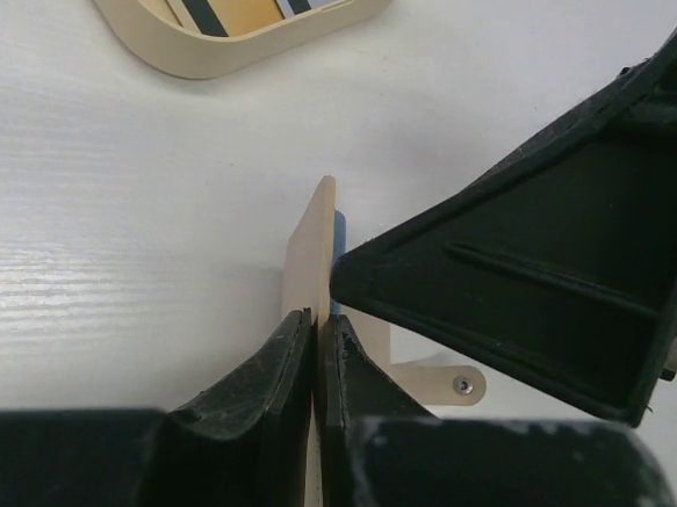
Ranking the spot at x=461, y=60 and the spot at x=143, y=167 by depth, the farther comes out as the spot at x=461, y=60.
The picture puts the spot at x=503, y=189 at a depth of 11.8 cm.
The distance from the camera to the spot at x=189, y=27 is 24.2 cm.
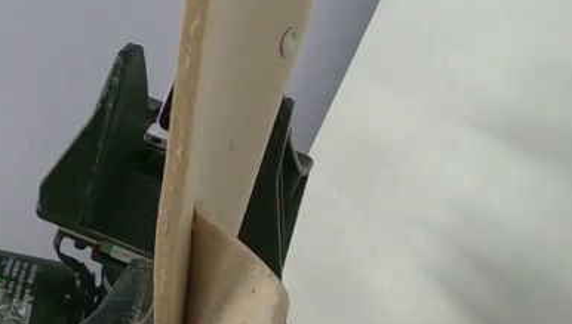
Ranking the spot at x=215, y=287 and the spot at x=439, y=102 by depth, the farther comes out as the spot at x=439, y=102.
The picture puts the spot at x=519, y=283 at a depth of 41.0 cm.
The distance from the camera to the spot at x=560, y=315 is 37.5 cm.
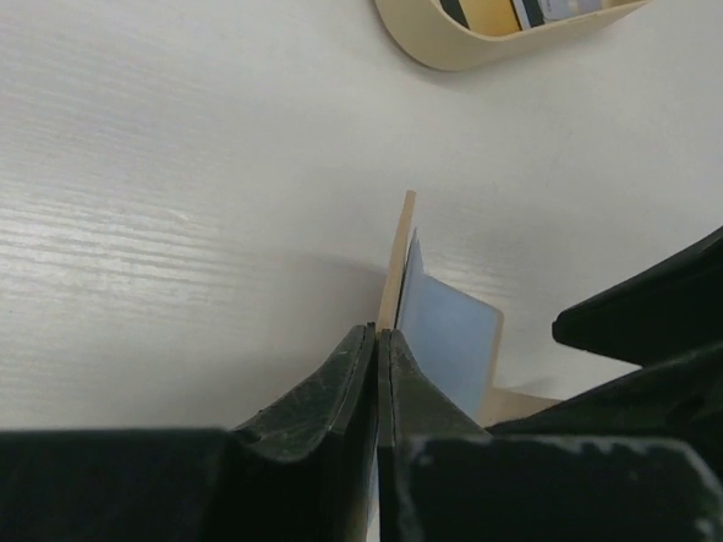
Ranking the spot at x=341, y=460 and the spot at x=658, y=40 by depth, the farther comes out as the spot at x=658, y=40.
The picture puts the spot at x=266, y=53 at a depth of 24.1 cm.
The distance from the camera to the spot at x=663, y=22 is 36.9 cm.
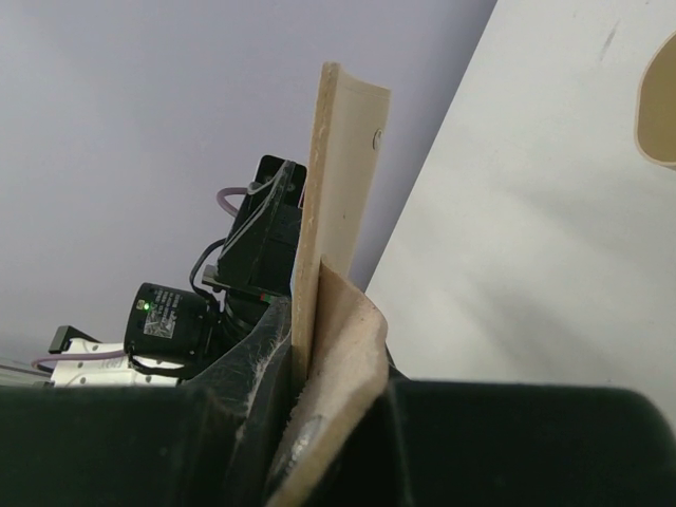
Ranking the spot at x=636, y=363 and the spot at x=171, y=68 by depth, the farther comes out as the spot at x=171, y=68.
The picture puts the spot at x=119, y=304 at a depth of 77.9 cm.
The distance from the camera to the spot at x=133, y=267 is 76.0 cm.
